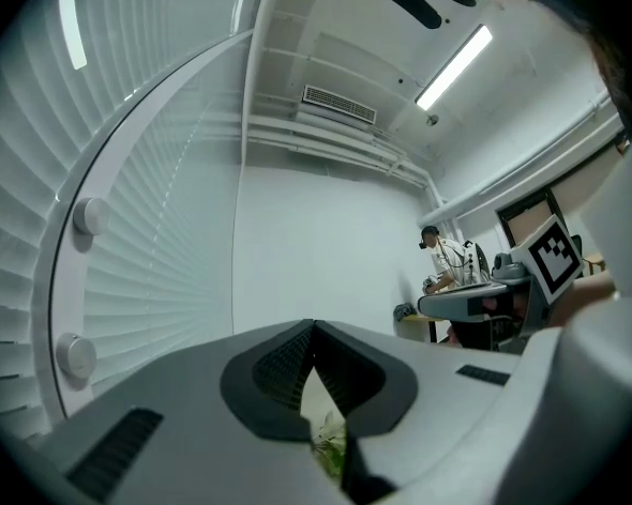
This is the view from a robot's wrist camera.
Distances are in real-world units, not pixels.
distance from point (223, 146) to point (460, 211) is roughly 3.14 m
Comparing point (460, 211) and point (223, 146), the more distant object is point (460, 211).
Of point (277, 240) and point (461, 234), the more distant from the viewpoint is point (461, 234).
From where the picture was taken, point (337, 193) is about 2.10 m away.
